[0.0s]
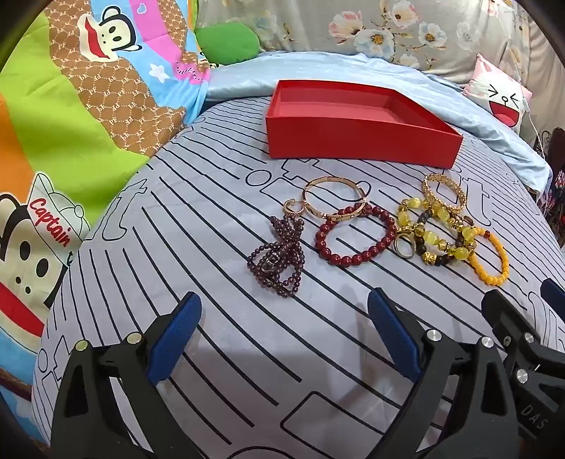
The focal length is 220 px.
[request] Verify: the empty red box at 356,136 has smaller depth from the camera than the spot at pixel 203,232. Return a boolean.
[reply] false
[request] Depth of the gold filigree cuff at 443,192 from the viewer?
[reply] 7.5 inches
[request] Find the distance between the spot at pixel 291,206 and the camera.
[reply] 7.3 inches
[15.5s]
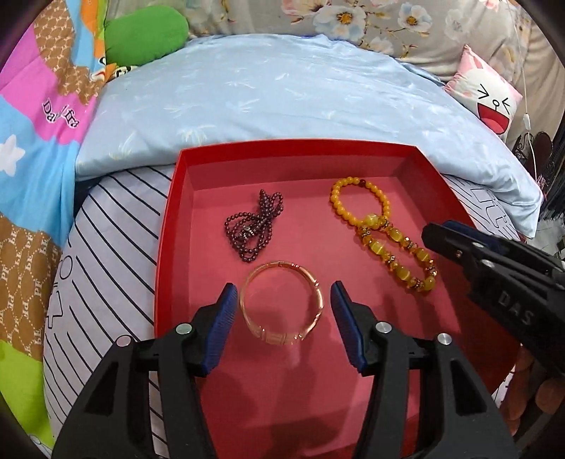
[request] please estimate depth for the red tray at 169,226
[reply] 4.9 inches
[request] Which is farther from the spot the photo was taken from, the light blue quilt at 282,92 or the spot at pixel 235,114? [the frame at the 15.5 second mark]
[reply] the light blue quilt at 282,92
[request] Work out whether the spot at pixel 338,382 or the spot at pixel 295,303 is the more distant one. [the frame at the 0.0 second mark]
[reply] the spot at pixel 295,303
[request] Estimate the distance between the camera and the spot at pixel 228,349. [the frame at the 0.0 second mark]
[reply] 4.3 inches
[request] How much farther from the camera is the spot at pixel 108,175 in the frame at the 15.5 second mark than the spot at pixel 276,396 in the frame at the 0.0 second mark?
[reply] 4.4 inches
